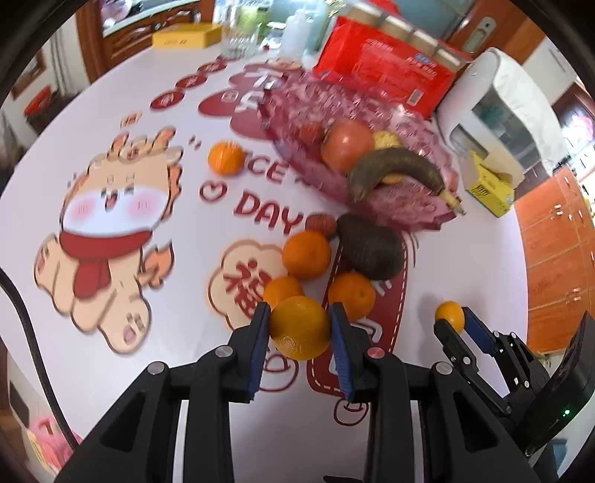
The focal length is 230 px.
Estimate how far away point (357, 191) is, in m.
0.207
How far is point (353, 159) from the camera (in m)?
0.233
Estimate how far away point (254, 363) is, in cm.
7.6
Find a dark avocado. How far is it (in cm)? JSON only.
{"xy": [372, 249], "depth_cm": 19.9}
